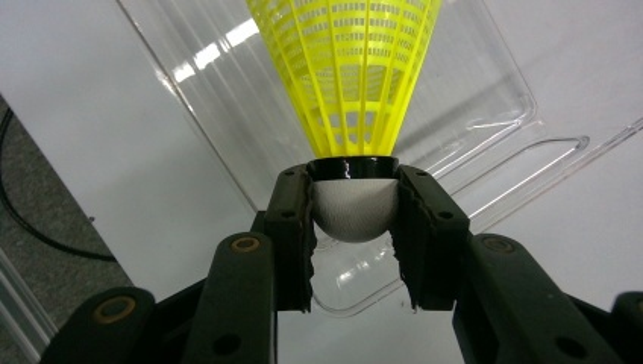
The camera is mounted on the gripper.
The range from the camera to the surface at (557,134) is 19.3 cm.
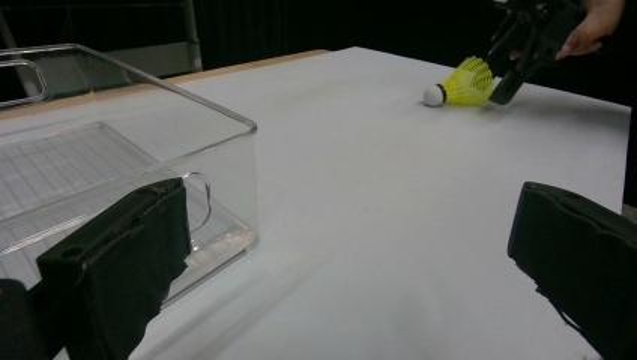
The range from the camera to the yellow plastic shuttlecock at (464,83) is 41.7 cm.
